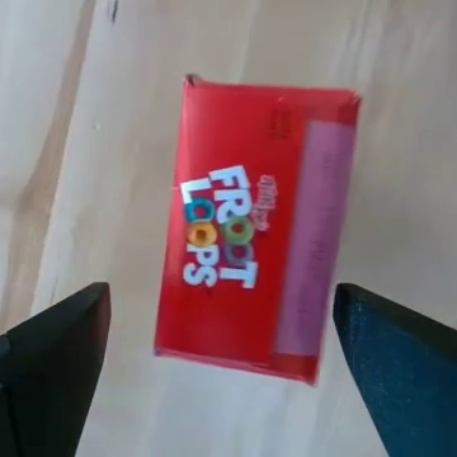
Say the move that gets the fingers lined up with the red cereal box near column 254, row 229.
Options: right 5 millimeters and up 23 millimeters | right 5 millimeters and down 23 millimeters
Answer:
right 5 millimeters and up 23 millimeters
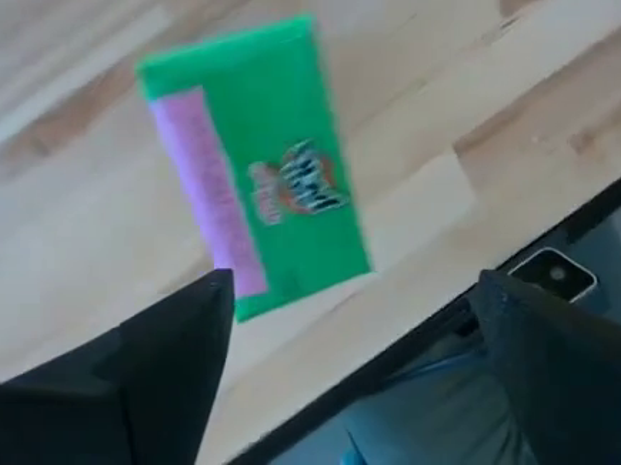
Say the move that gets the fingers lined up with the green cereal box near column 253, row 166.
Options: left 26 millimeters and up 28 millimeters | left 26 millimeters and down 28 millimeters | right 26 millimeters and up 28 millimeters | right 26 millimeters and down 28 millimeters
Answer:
left 26 millimeters and up 28 millimeters
